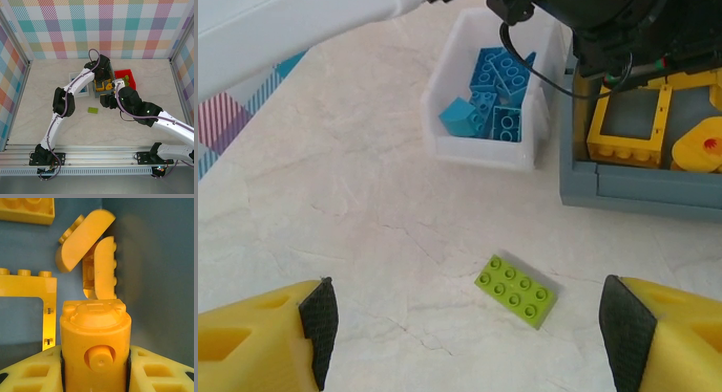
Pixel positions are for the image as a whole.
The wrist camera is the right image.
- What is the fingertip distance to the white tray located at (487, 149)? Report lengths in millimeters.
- 319mm.
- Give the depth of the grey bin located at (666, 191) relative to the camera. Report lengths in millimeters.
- 315mm.
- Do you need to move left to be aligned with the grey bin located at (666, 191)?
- No.
